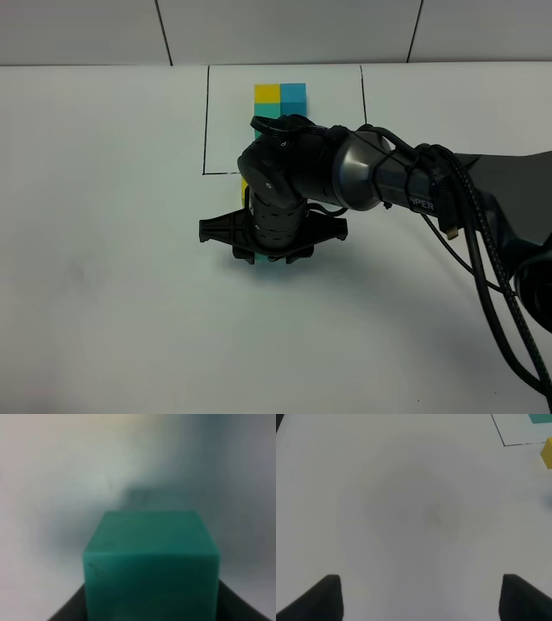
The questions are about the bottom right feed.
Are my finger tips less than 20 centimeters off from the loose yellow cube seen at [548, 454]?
No
